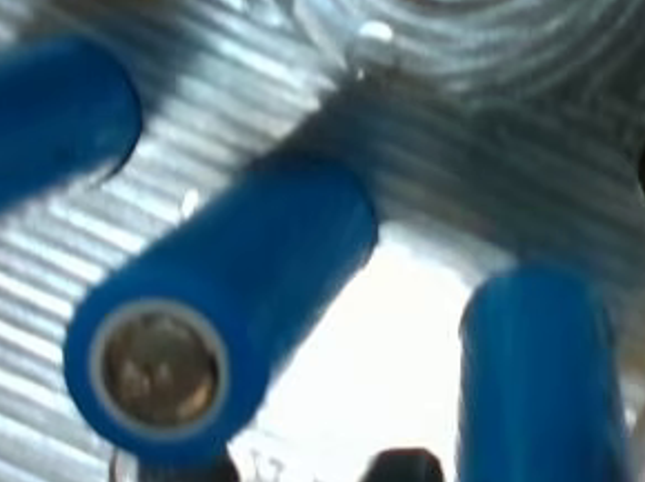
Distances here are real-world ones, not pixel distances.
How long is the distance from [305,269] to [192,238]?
1.3 cm

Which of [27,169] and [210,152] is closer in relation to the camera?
[27,169]

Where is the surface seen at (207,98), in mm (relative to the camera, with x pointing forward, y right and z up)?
(160, -13, 17)

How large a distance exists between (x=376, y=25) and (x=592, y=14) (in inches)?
0.96

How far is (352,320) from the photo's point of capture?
164mm

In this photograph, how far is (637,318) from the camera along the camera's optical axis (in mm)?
156

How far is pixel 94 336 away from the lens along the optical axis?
0.12 metres

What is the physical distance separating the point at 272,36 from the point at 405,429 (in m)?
0.05

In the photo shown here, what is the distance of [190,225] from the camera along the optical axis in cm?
13.2

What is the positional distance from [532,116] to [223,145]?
37 mm

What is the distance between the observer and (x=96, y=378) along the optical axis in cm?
12.0

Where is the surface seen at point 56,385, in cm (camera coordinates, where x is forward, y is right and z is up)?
(17.5, -3.3, -1.8)

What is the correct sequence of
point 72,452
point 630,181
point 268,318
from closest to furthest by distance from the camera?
point 268,318
point 630,181
point 72,452

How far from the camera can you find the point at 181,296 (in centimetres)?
11.7

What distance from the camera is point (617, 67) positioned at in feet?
0.49

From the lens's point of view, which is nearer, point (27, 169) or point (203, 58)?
point (27, 169)

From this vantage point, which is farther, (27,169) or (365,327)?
(365,327)

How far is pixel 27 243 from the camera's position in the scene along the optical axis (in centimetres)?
17.0

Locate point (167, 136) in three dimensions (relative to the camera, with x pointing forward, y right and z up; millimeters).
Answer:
(162, -18, 12)

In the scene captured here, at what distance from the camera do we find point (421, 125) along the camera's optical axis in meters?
0.15

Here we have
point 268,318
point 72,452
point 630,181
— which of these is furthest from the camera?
point 72,452
